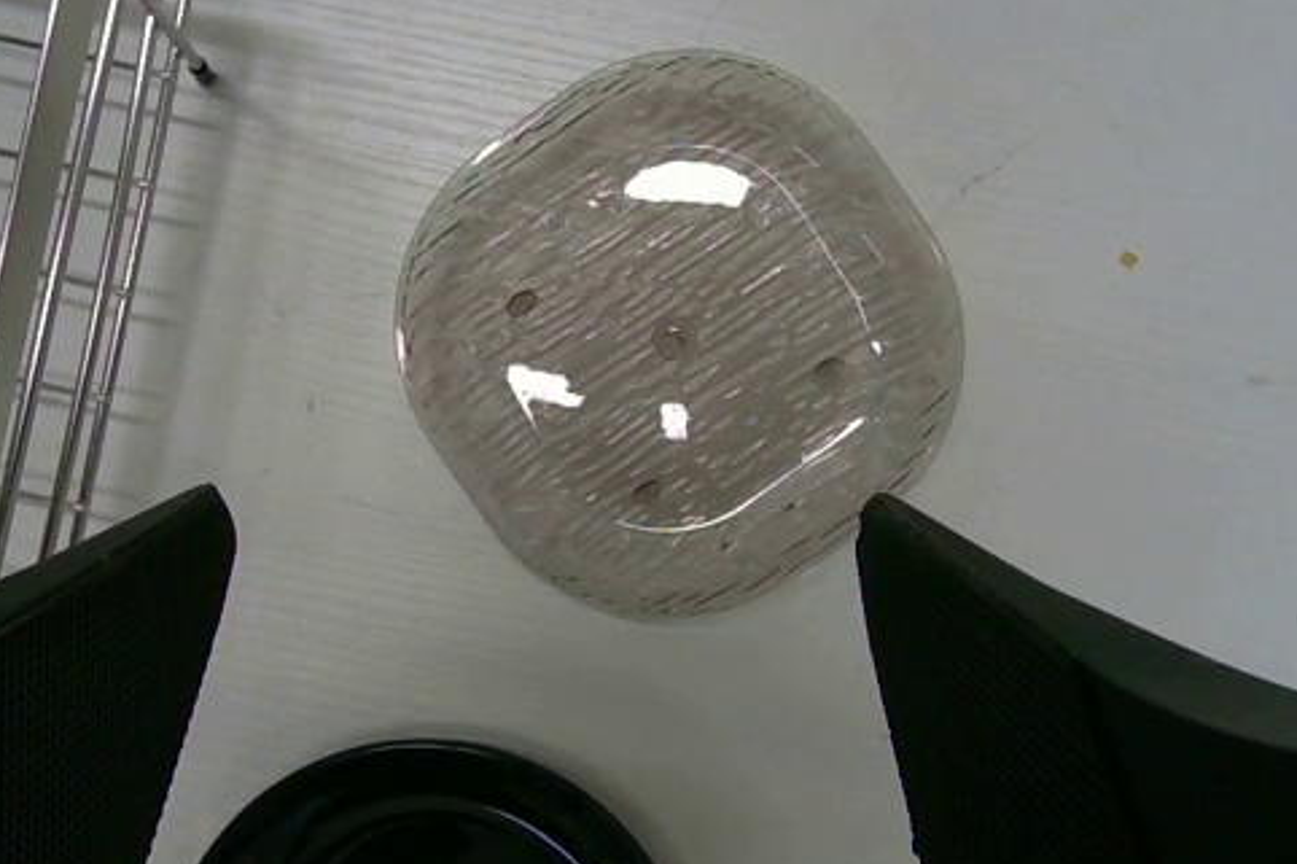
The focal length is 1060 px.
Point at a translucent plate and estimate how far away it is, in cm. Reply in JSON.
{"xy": [679, 321], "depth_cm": 30.6}
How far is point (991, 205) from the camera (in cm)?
30.6
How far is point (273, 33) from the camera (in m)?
0.310
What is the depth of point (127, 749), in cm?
11.6
